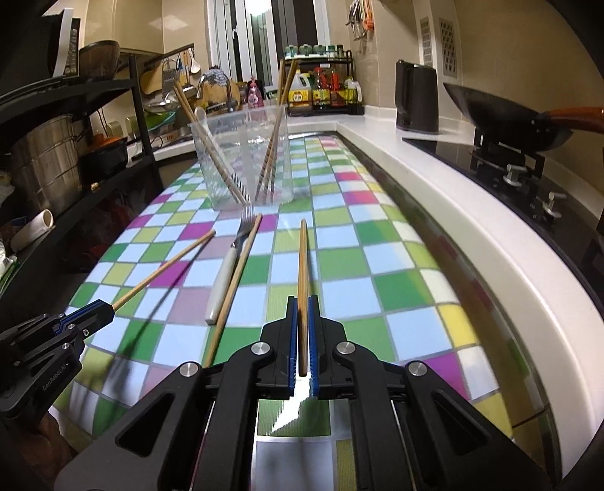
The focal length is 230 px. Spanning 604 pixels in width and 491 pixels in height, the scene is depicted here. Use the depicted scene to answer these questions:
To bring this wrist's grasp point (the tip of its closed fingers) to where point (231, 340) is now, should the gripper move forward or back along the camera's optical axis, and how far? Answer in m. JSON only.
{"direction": "forward", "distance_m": 0.047}

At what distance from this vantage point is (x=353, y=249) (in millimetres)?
256

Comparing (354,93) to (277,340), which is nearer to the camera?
(277,340)

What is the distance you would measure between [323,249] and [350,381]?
0.655ft

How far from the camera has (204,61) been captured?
3.343 ft

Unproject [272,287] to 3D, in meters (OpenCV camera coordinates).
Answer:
(-0.029, 0.039, 0.222)

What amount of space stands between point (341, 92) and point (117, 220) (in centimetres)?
127.8

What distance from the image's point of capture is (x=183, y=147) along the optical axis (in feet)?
2.737

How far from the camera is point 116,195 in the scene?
813 mm

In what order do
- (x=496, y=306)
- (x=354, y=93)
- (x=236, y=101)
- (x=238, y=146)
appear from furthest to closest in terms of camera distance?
(x=236, y=101), (x=354, y=93), (x=238, y=146), (x=496, y=306)

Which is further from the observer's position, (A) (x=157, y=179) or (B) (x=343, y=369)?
(A) (x=157, y=179)

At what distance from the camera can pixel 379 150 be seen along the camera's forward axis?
1.394 ft

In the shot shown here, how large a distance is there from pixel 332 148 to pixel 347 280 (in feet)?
1.669

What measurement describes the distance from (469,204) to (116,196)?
4.053ft

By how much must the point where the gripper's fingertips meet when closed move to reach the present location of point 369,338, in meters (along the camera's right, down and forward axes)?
(0.051, 0.034, 0.036)

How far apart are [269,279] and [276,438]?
0.152 metres

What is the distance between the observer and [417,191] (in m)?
0.299

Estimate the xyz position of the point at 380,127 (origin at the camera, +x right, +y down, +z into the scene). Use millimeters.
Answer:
(268, -410, 685)

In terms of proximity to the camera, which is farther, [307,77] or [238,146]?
[307,77]

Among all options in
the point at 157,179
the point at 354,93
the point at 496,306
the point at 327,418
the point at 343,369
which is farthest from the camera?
the point at 354,93

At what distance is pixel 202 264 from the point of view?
0.854 ft

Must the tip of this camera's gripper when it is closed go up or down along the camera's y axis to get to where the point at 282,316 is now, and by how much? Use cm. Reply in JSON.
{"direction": "down", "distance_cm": 2.3}

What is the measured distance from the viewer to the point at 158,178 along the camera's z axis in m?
0.887

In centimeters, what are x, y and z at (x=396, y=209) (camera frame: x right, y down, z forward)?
(14.5, -5.9, 33.1)

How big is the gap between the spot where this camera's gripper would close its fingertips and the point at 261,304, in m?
0.087

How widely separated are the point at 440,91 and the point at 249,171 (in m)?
0.936

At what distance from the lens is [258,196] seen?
14.41 inches
